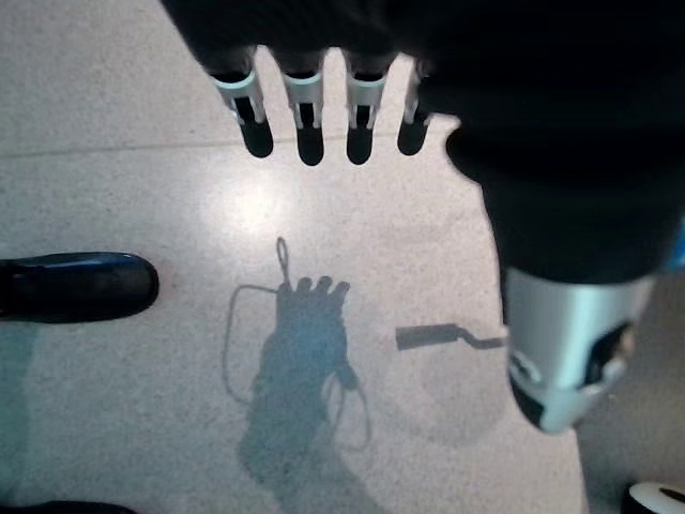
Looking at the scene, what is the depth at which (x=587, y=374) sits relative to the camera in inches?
3.64

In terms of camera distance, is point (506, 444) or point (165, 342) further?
point (506, 444)

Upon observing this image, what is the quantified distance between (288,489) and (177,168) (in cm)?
37.7

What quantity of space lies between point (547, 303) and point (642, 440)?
54.5cm

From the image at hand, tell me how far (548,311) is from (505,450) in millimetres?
409

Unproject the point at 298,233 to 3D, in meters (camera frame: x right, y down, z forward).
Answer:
(-0.061, -0.052, 0.402)

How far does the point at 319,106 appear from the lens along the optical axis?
153 mm

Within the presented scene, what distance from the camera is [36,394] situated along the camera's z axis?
33.0 centimetres

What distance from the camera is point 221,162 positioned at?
39.8 centimetres

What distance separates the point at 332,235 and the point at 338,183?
6.8 centimetres

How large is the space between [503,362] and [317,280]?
0.259 metres

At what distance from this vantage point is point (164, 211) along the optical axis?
0.376 metres

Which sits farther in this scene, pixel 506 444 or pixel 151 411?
pixel 506 444

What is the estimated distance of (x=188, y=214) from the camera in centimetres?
38.1

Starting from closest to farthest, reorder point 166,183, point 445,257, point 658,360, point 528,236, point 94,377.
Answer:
point 528,236 < point 94,377 < point 166,183 < point 445,257 < point 658,360

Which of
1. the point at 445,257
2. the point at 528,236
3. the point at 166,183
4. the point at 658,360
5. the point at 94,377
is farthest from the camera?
the point at 658,360

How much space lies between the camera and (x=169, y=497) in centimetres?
33.8

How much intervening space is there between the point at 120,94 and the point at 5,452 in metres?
0.388

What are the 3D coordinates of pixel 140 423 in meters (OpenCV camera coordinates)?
(-0.212, 0.150, 0.343)

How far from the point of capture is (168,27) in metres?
0.405

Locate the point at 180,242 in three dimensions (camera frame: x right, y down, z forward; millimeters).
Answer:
(-188, -38, 375)

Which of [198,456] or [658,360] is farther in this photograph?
[658,360]

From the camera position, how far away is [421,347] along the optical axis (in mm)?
408
